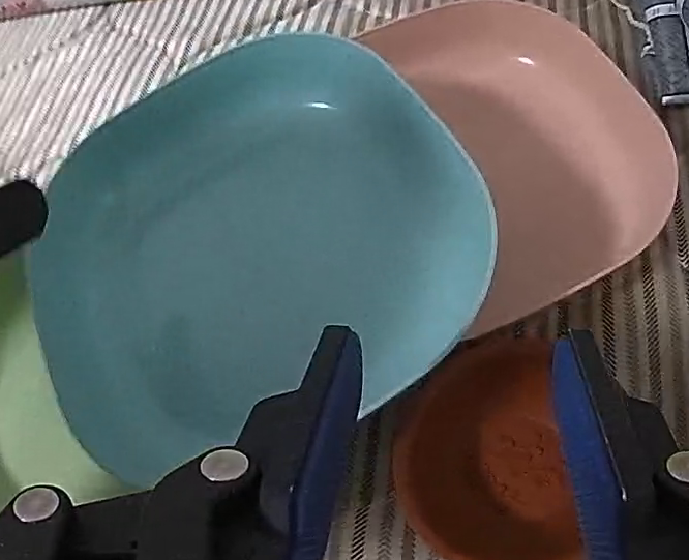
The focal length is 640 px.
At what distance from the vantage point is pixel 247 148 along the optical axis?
0.722ft

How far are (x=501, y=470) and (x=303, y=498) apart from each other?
0.424ft

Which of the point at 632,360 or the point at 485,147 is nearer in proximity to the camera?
the point at 632,360

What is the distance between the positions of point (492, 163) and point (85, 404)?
176 mm

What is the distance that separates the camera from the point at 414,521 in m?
0.17

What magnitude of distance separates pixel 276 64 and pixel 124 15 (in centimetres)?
18.8

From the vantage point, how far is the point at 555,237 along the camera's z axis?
228 mm

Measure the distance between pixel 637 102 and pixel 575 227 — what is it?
2.09 inches

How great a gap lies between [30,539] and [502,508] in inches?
5.89

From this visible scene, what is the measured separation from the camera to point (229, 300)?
199mm

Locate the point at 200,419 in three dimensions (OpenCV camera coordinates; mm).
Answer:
(-43, 41, 182)

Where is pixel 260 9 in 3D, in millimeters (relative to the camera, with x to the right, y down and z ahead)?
(-49, -142, 320)

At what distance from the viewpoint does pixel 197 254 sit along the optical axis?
8.28 inches

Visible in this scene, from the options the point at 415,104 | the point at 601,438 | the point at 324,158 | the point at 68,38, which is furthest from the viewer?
the point at 68,38

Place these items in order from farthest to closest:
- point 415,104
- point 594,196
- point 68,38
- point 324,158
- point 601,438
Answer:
point 68,38
point 594,196
point 324,158
point 415,104
point 601,438

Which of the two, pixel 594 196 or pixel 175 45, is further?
pixel 175 45

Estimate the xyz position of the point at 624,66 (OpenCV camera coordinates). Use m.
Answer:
(0.125, -0.095, 0.256)

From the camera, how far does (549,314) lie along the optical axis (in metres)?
0.21

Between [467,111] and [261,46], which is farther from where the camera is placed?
[467,111]

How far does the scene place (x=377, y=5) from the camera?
0.30 meters

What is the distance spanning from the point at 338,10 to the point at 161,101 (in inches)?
5.19

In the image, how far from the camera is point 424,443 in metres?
0.18

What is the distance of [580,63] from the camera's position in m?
0.23
